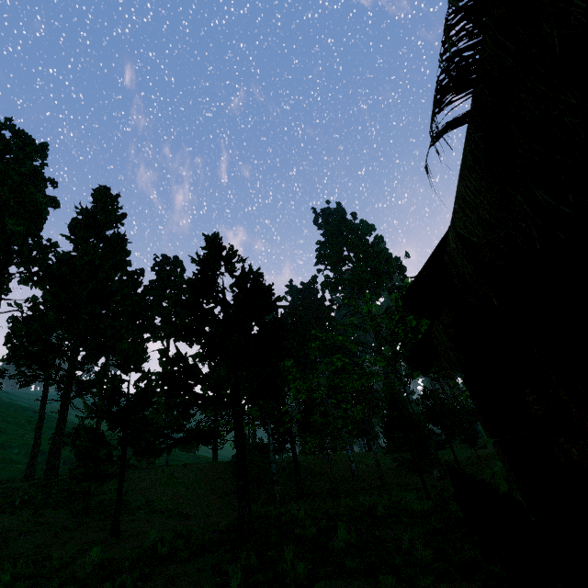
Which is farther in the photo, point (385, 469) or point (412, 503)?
point (385, 469)

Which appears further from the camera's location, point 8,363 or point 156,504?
point 8,363

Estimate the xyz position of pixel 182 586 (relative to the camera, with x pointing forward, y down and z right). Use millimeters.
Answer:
(5043, 5019, -1915)

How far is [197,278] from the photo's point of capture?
8.95 m

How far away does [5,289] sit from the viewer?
33.2 metres

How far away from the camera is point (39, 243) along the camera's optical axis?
2823 centimetres

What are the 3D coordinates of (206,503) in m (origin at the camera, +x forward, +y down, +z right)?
(21.69, 15.49, -6.47)

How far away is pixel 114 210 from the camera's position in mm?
38344

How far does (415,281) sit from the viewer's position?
2344 mm

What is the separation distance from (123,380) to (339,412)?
1638 centimetres

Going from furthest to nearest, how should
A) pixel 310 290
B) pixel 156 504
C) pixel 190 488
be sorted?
pixel 310 290, pixel 190 488, pixel 156 504

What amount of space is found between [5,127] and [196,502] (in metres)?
50.9

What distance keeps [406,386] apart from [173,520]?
1736 centimetres

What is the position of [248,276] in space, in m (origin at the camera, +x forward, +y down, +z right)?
(10.30, -0.63, -1.59)

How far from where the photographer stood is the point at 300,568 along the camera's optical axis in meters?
4.77

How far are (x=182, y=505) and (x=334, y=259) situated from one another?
4856 centimetres

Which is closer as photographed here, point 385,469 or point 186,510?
point 186,510

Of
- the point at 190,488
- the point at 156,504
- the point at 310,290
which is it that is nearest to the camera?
the point at 156,504

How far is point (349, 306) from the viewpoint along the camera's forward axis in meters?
55.8

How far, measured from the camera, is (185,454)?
209 feet

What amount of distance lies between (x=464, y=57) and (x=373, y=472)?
1706 inches

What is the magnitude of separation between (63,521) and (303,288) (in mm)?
54866

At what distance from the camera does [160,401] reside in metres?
15.5
